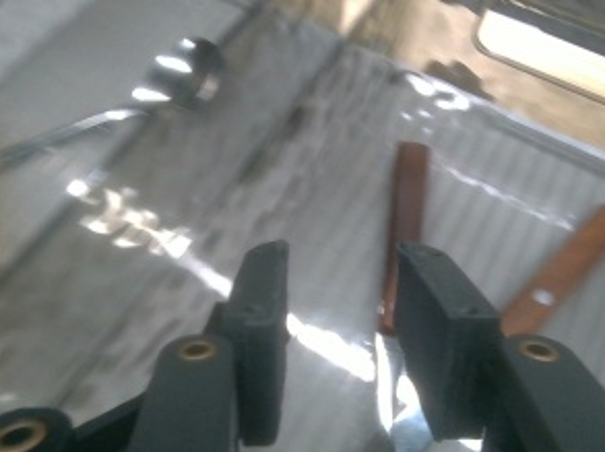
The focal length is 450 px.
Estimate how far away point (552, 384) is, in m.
0.061
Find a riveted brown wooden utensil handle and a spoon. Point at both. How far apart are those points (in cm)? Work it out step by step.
Riveted brown wooden utensil handle: pixel (572, 263), depth ≈ 20.5 cm
Spoon: pixel (199, 75), depth ≈ 15.5 cm
Gap in the image plane ≈ 17.4 cm
Depth gap = 20.5 - 15.5 = 5.0 cm
Distance = √(gap in the image plane² + depth gap²) = √(17.4² + 5.0²) = 18.1 cm
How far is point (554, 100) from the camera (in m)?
0.221
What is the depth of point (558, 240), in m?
0.214
